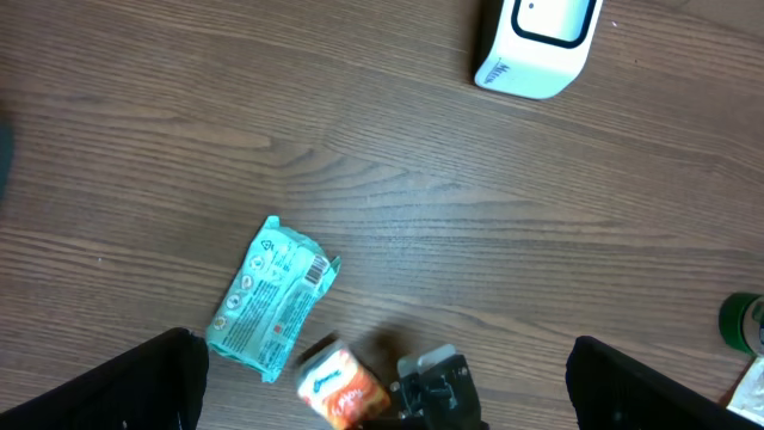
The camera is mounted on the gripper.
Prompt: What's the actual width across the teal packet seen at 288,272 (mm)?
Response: About 68 millimeters.

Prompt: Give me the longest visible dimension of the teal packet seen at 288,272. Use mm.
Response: About 115 millimeters.

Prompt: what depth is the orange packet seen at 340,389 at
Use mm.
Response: About 327 millimeters.

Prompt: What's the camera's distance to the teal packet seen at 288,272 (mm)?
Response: About 333 millimeters.

